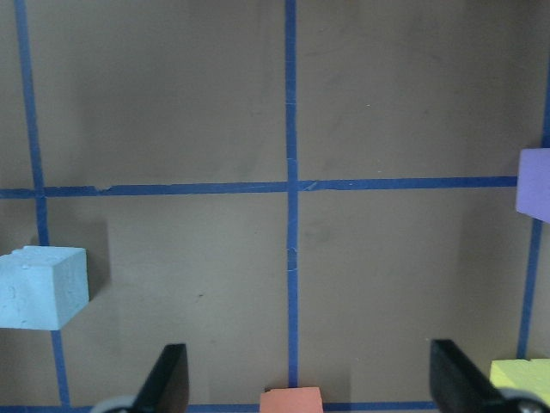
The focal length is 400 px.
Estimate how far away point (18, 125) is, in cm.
37.6
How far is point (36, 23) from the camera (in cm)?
35.9
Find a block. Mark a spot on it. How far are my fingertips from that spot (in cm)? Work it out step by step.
Where the fingertips would meet: at (306, 350), depth: about 16.0 cm
Block: at (43, 279), depth: about 34.2 cm
Ahead = object depth - fingertip depth = 34.2 - 16.0 = 18.2 cm
Right of the fingertips: about -21.2 cm
Down from the fingertips: about 0.5 cm
Total distance = sqrt(ahead^2 + right^2 + down^2) = sqrt(18.2^2 + (-21.2)^2 + 0.5^2) = 27.9 cm
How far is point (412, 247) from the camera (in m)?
0.393
